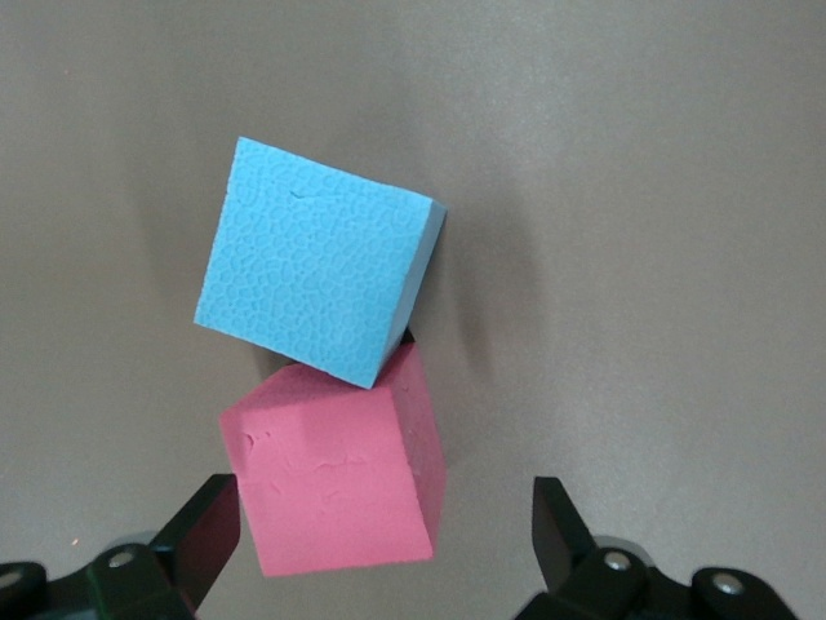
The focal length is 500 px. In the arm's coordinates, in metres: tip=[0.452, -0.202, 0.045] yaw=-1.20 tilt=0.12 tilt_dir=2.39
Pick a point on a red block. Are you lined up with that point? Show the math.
Red block: pixel (340, 478)
Where the gripper would land: (385, 504)
Gap right in the image ≈ -0.014 m
Gap up in the image ≈ 0.012 m
Image right, in the arm's axes = (cos(yaw), sin(yaw)) = (cos(-1.20), sin(-1.20)) = (0.362, -0.932)
Image up, in the arm's axes = (-sin(yaw), cos(yaw)) = (0.932, 0.362)
Move = gap right * image right + gap up * image up = -0.014 * (0.362, -0.932) + 0.012 * (0.932, 0.362) = (0.006, 0.017) m
Target = tip + move = (0.452, -0.202) + (0.006, 0.017) = (0.458, -0.185) m
Distance to move = sqrt(0.006^2 + 0.017^2) = 0.018 m
Lined up (within 0.02 m)? 0.018 < 0.02, so yes
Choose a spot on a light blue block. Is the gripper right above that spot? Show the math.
Light blue block: pixel (315, 279)
Where the gripper would land: (385, 504)
Gap right in the image ≈ -0.017 m
Gap up in the image ≈ 0.075 m
Image right, in the arm's axes = (cos(yaw), sin(yaw)) = (cos(-1.20), sin(-1.20)) = (0.362, -0.932)
Image up, in the arm's axes = (-sin(yaw), cos(yaw)) = (0.932, 0.362)
Move = gap right * image right + gap up * image up = -0.017 * (0.362, -0.932) + 0.075 * (0.932, 0.362) = (0.064, 0.043) m
Target = tip + move = (0.452, -0.202) + (0.064, 0.043) = (0.516, -0.159) m
Distance to move = sqrt(0.064^2 + 0.043^2) = 0.077 m
Lined up (within 0.02 m)? 0.077 >= 0.02, so no
